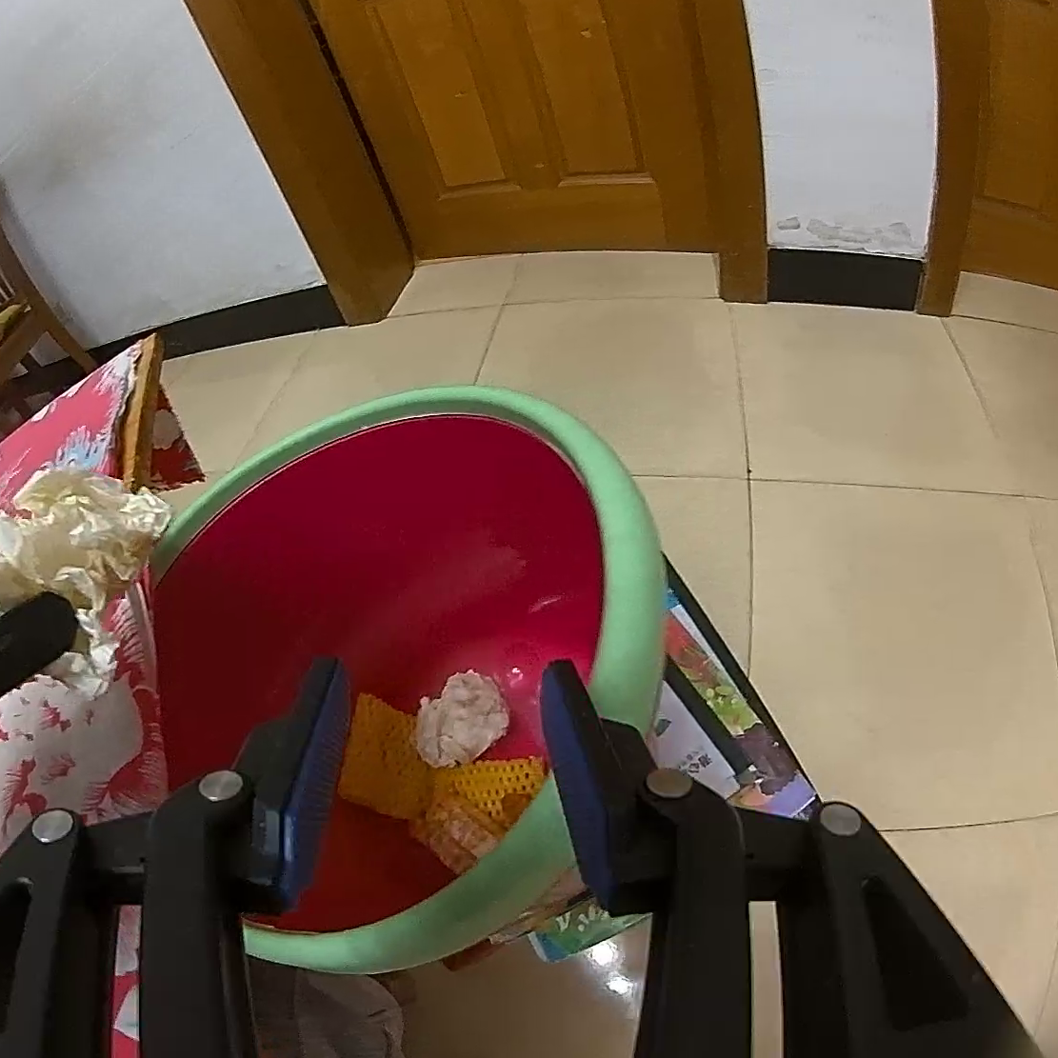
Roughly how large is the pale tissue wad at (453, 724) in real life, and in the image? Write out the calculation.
True span ≈ 7.2 cm
Edge pixels: (418, 753), (500, 688)
Apparent span = √((500 - 418)² + (753 - 688)²) = 105 px
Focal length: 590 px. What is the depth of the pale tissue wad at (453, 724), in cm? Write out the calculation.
Depth = focal length × true span / apparent span = 590 × 7.2 / 105 = 40.5 cm
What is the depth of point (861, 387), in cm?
81.4
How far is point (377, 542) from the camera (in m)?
0.333
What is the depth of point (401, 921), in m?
0.129
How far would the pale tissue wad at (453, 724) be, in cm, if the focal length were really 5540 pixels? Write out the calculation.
Depth = focal length × true span / apparent span = 5540 × 7.2 / 105 = 379.9 cm
